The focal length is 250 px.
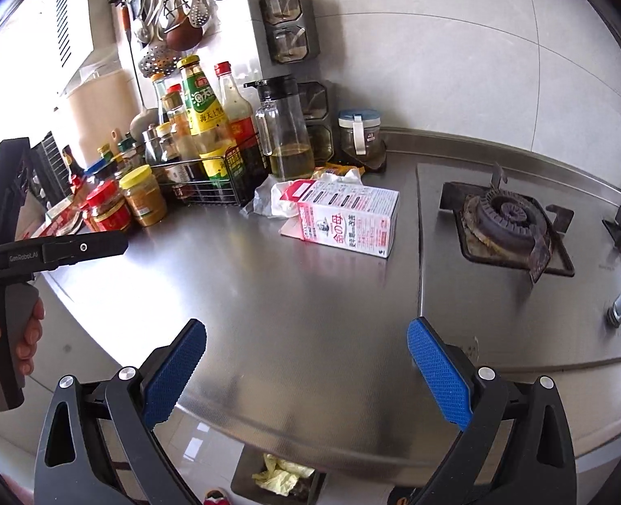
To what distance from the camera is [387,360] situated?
0.193m

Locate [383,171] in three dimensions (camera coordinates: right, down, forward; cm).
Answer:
(14.1, -15.6, 45.2)

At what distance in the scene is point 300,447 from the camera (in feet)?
0.482

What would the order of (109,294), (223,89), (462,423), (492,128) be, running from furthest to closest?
1. (492,128)
2. (223,89)
3. (109,294)
4. (462,423)

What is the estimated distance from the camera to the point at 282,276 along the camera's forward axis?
0.929 feet

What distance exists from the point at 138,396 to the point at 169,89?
0.512m

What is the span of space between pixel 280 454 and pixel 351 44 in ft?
2.156

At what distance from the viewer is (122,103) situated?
1.534ft

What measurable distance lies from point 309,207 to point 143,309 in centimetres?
24.9

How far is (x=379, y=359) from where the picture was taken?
0.643 feet

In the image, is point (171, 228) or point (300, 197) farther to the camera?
point (171, 228)

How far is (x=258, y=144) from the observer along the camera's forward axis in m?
0.437

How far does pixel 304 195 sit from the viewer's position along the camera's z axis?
0.293 metres

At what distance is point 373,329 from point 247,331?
12.1 cm

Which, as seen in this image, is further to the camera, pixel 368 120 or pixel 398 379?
pixel 368 120

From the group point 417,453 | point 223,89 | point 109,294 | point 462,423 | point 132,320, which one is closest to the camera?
point 462,423

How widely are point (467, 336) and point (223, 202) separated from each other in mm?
416

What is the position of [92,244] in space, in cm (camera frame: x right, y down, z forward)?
(-14.5, -0.5, 12.0)

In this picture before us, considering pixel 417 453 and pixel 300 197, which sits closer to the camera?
pixel 417 453

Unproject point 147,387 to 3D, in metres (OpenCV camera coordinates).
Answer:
(-0.053, 0.045, 0.061)

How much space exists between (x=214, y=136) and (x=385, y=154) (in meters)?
0.339

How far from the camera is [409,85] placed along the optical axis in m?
0.422

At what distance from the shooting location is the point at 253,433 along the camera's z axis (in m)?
0.158
